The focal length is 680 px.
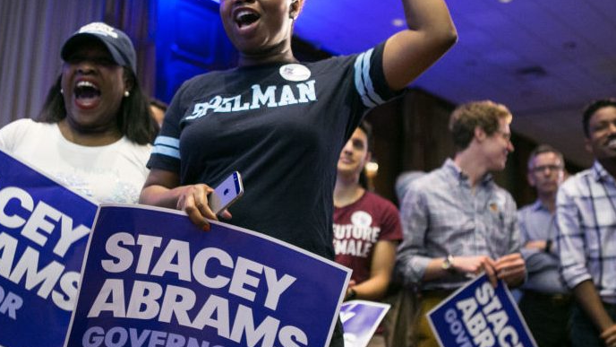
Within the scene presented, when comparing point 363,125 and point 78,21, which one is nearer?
point 363,125

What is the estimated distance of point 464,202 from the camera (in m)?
2.91

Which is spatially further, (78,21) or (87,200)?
(78,21)

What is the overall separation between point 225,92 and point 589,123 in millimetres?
2019

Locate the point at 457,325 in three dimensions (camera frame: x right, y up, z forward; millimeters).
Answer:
(520, -528, 2438)

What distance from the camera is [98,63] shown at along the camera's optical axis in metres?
1.82

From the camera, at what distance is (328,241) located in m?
1.28

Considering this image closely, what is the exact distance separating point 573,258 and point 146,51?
4.99 m

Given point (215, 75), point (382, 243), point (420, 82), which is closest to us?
point (215, 75)

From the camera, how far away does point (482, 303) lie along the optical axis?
2.49 metres

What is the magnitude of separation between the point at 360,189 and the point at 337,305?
1.94 meters

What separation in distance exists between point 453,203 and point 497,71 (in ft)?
23.4

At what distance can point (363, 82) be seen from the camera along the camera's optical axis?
1243 millimetres

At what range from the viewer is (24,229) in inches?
56.9

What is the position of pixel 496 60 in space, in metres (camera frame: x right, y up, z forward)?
(2.50, 1.50, 9.14)

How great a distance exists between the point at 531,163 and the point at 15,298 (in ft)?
12.5

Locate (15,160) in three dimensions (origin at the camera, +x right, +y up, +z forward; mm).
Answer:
(-637, 27, 1463)

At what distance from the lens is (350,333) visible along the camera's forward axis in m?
2.16

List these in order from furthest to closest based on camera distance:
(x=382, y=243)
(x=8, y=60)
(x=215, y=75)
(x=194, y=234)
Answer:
(x=8, y=60), (x=382, y=243), (x=215, y=75), (x=194, y=234)

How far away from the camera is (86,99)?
1.78m

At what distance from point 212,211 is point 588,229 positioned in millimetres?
2029

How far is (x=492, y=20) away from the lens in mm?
7849

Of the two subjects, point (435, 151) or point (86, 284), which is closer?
point (86, 284)
